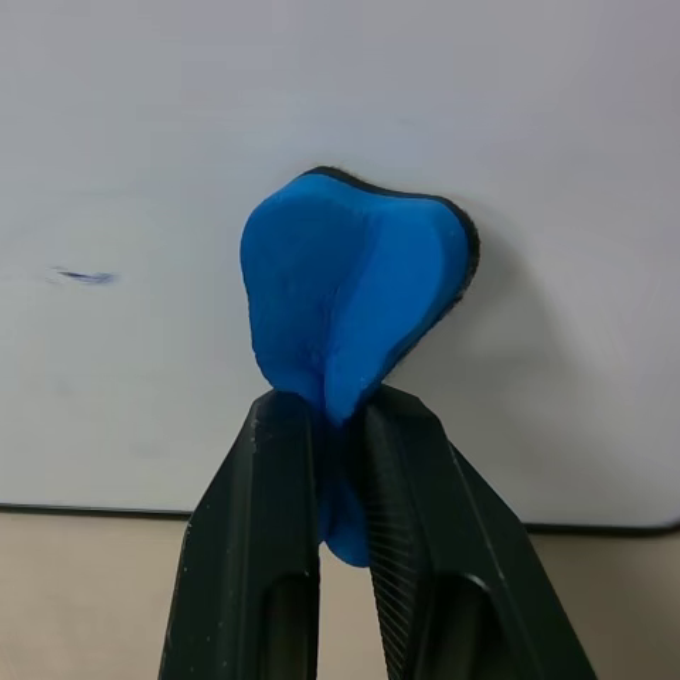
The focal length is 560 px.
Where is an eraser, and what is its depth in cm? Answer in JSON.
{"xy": [356, 289], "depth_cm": 8.6}
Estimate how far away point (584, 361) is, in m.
0.098
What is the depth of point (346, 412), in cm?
8.8
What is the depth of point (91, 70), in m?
0.081
